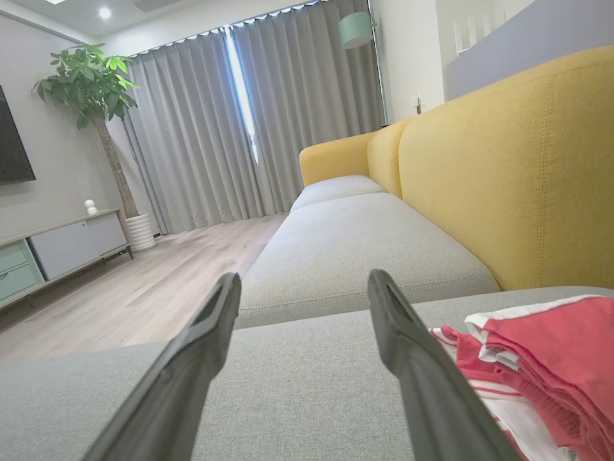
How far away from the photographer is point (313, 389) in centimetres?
29.7

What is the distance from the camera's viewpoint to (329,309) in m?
0.602

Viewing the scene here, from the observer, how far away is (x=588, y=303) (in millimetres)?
247

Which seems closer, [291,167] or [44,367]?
[44,367]

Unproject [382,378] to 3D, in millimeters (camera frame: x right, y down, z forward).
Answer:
(73, 143, 296)

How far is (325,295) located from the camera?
2.022 ft

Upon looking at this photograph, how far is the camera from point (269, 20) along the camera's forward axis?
11.098 feet

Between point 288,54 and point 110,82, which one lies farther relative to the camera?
point 288,54

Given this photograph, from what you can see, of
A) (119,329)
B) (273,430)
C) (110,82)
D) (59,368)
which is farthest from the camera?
(110,82)

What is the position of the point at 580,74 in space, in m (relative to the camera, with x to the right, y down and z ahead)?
(0.404, -0.230, 0.475)

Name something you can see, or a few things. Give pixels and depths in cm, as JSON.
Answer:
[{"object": "TV cabinet", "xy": [6, 262], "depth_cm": 181.5}, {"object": "plant", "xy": [95, 84], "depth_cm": 279.7}]

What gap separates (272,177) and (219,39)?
1.519 meters

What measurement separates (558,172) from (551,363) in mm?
424

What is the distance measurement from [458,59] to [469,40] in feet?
0.586

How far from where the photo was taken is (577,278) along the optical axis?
0.514 meters

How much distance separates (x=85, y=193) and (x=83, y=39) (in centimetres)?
168.3

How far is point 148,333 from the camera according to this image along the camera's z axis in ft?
4.432

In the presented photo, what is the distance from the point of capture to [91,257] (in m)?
2.444
